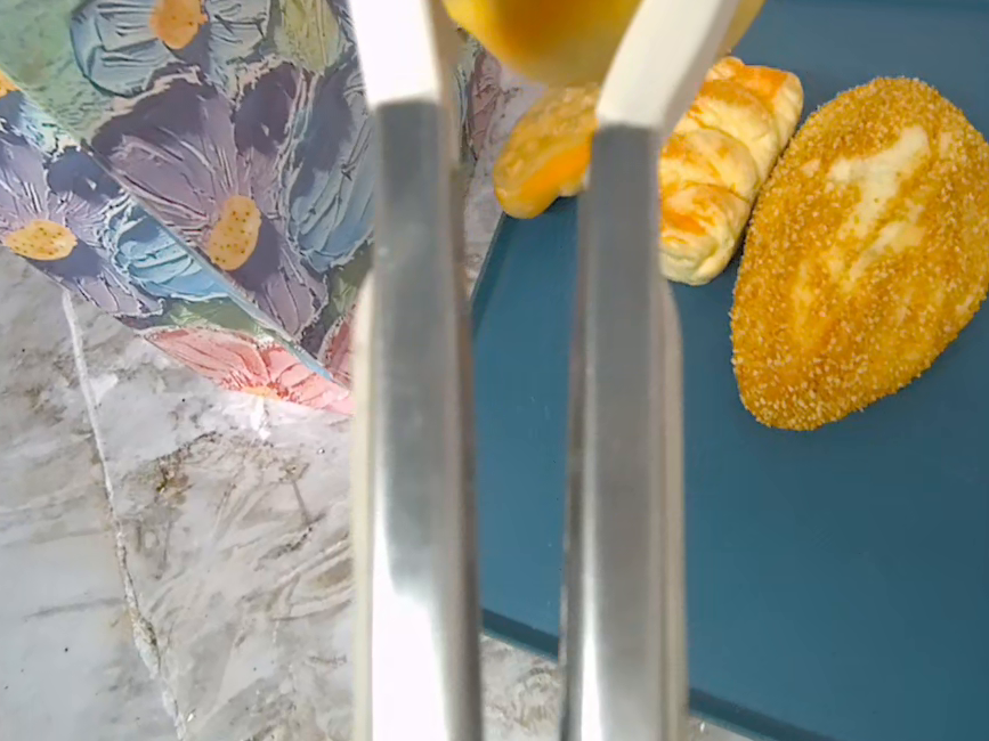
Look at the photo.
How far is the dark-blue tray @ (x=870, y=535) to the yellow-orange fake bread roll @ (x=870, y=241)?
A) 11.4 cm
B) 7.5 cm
A) 11.4 cm
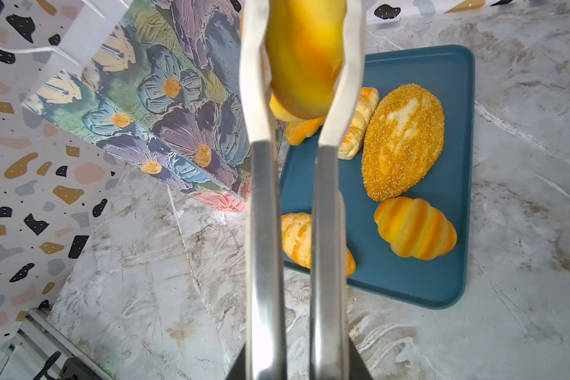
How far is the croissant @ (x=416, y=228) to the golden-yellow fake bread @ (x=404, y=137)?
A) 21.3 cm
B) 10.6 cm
B) 10.6 cm
